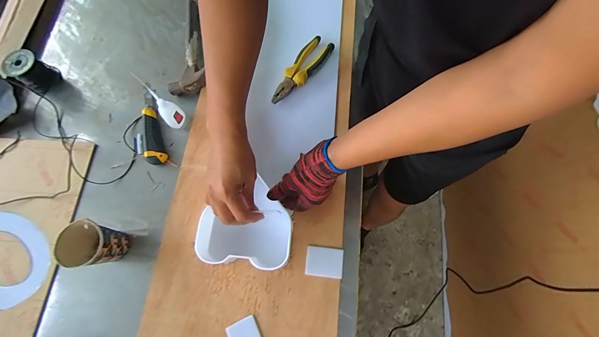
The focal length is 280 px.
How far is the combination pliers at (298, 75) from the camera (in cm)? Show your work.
Edges: (321, 40), (271, 100)
Real span across the line of sight ≈ 17.2 cm
Apparent span = √((321 − 271)² + (100 − 40)²) = 78 px
Distance = focal length × real span ÷ apparent span = 280 × 17.2 ÷ 78 = 61.7 cm
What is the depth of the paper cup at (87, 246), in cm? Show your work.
Edges: (53, 249), (130, 238)
Real span across the line of sight ≈ 13.7 cm
Apparent span = √((130 − 53)² + (249 − 238)²) = 78 px
Distance = focal length × real span ÷ apparent span = 280 × 13.7 ÷ 78 = 49.2 cm
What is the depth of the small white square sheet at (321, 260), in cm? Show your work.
Edges: (305, 260), (343, 264)
Real span across the line of sight ≈ 6.7 cm
Apparent span = √((343 − 305)² + (264 − 260)²) = 38 px
Distance = focal length × real span ÷ apparent span = 280 × 6.7 ÷ 38 = 49.4 cm
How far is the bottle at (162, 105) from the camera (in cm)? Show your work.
Edges: (131, 72), (179, 129)
Real span across the line of sight ≈ 14.7 cm
Apparent span = √((179 − 131)² + (129 − 72)²) = 75 px
Distance = focal length × real span ÷ apparent span = 280 × 14.7 ÷ 75 = 54.9 cm
